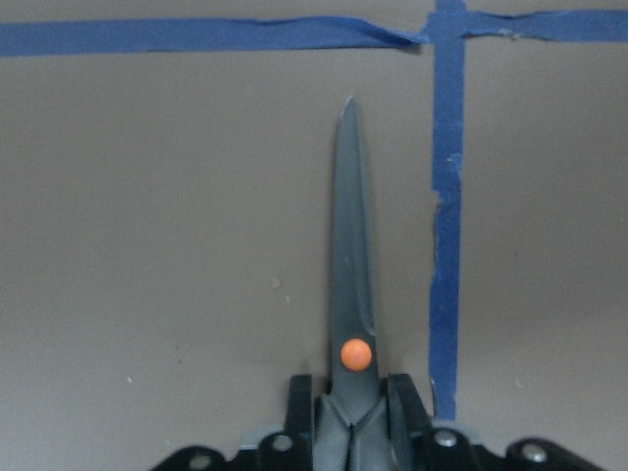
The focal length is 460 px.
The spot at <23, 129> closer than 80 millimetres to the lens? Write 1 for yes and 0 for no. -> 0
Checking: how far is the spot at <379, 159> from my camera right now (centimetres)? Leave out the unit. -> 15.0
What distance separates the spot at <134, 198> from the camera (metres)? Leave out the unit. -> 0.149
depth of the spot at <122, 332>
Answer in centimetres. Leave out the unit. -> 15.3
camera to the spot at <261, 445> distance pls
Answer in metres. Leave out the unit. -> 0.113
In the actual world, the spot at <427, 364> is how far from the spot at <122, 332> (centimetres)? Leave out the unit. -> 10.4
